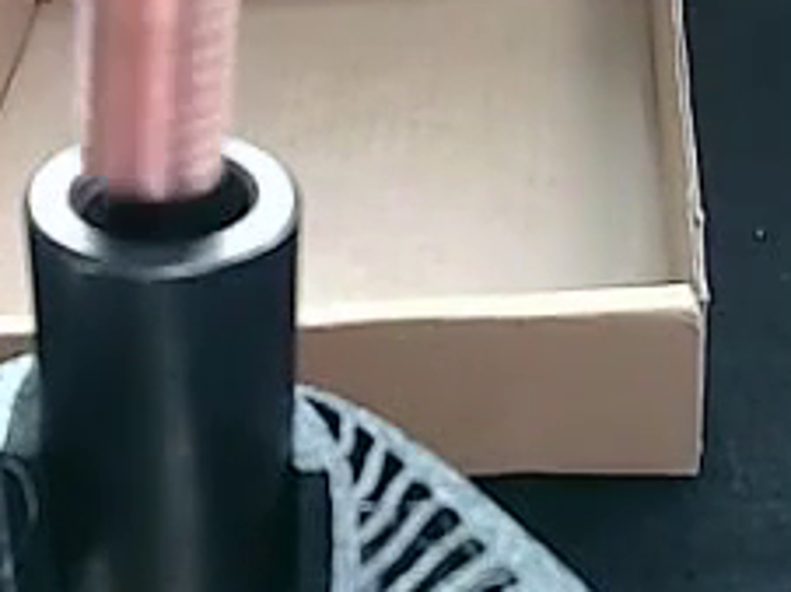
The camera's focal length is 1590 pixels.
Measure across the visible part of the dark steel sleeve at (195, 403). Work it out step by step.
Actual span ~ 1.8 cm
Edge pixels: (44, 410), (292, 399)
Span in the image = sqrt((292 - 44)**2 + (410 - 399)**2) = 248 px
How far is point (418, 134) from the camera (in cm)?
34.6
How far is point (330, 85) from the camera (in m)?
0.364
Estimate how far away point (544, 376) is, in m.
0.257
